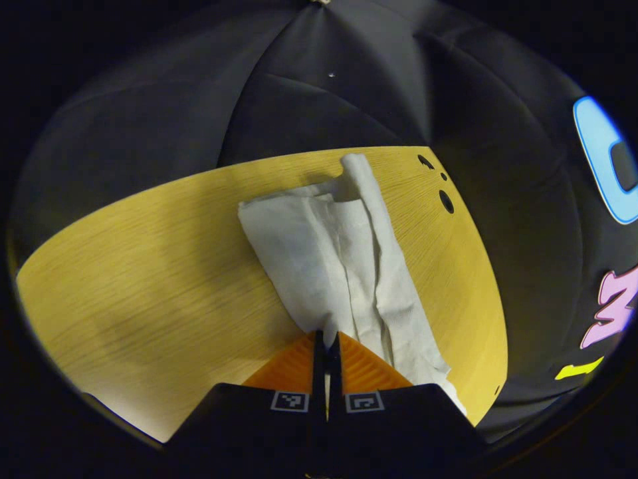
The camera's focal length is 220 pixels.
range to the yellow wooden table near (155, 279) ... 9.6 centimeters
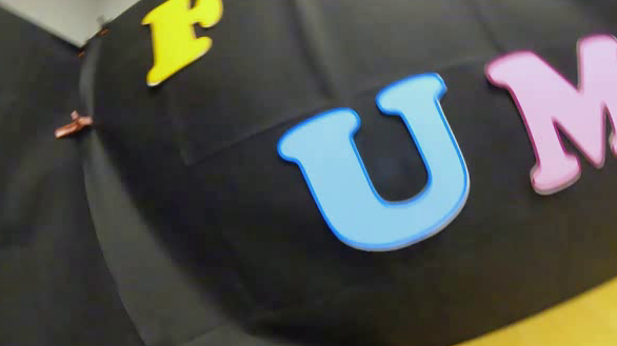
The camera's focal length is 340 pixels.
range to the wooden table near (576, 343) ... 35.9 centimeters
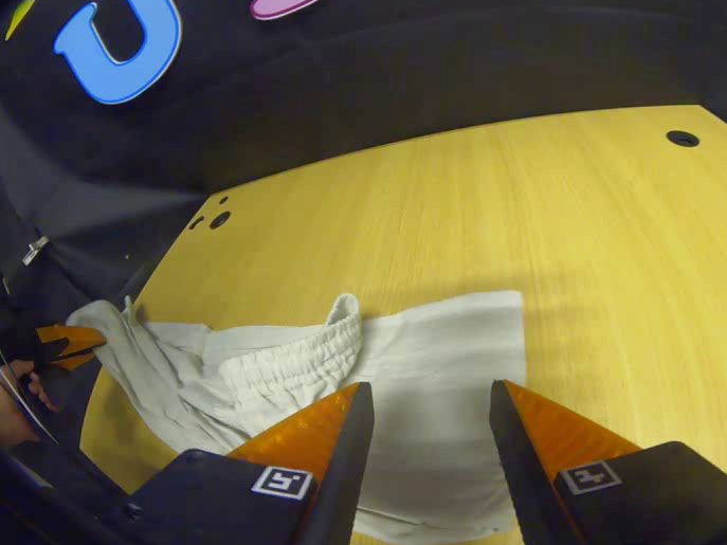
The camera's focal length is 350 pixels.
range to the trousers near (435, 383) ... 25.3 centimeters
